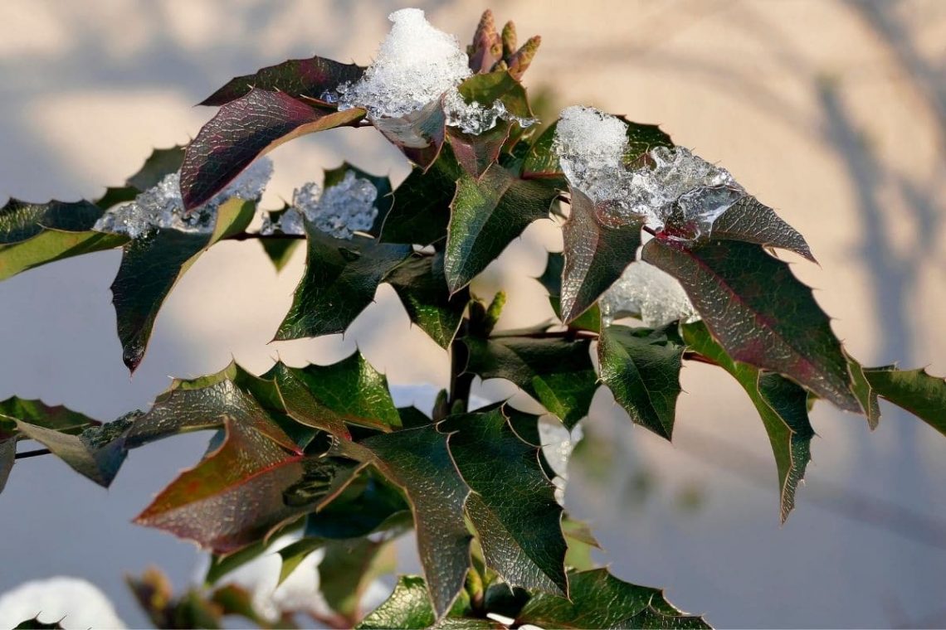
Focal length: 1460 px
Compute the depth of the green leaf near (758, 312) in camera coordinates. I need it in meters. It's about 0.347 m away.
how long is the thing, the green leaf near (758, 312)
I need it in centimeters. It's about 6.3 cm long.
